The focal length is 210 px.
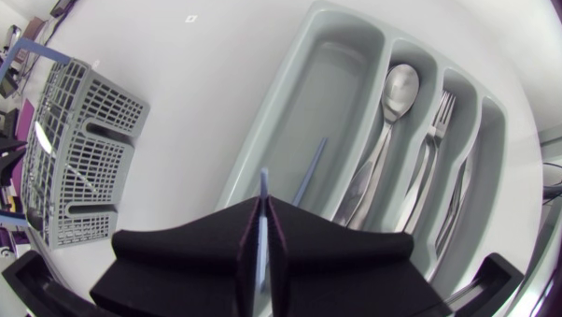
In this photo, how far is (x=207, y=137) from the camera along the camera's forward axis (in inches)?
9.10

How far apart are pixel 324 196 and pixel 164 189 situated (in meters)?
0.18

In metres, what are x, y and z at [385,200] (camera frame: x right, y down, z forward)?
(0.104, 0.043, 0.192)

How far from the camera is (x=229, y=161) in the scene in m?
0.23

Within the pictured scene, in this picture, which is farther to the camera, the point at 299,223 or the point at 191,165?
the point at 191,165

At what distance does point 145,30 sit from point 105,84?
19.3 centimetres

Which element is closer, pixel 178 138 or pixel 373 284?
pixel 373 284

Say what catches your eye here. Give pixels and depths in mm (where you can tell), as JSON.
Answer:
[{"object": "spoon", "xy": [393, 91], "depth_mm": 196}, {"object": "thin blue stick", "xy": [262, 208]}, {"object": "fork", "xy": [435, 128], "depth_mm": 199}]

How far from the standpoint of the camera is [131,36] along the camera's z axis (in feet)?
0.88

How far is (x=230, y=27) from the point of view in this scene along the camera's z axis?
9.76 inches

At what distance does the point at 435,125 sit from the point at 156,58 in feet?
1.28

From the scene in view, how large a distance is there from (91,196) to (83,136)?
7.7 centimetres

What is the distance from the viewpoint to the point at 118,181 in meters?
0.22

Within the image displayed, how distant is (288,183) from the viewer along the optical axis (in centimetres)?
21.7

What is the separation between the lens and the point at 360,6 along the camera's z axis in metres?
0.24

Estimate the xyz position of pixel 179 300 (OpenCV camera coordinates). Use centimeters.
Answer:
(-1.8, 2.7, 3.0)

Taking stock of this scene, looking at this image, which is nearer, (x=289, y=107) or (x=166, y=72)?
(x=289, y=107)

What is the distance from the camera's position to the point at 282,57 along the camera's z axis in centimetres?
23.5
